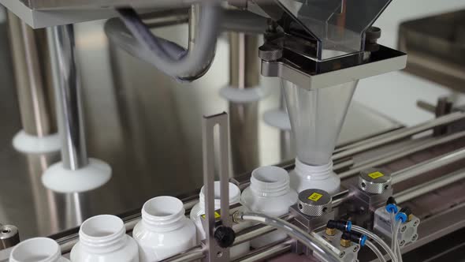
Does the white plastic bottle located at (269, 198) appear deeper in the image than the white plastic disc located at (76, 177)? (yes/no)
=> no
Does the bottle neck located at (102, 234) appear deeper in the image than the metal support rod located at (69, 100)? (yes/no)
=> no
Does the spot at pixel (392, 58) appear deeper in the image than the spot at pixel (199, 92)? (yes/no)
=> no
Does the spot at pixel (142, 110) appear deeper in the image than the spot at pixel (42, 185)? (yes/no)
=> yes
